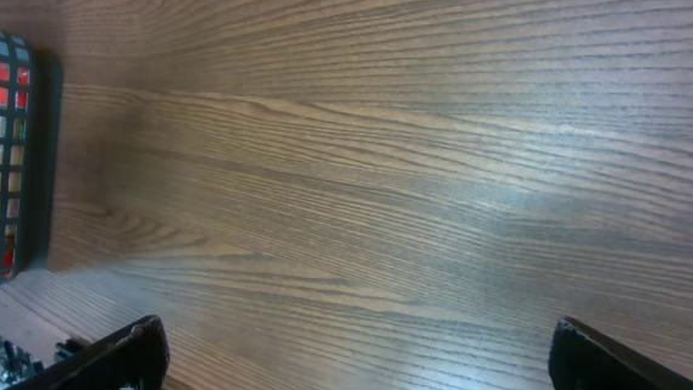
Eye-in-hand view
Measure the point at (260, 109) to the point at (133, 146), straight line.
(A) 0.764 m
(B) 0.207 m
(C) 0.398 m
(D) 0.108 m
B
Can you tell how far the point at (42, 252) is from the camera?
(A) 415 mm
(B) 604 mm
B
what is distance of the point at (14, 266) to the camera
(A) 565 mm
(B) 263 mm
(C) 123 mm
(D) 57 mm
A
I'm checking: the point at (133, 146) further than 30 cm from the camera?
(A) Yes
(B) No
A
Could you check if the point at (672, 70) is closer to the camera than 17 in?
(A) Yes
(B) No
A
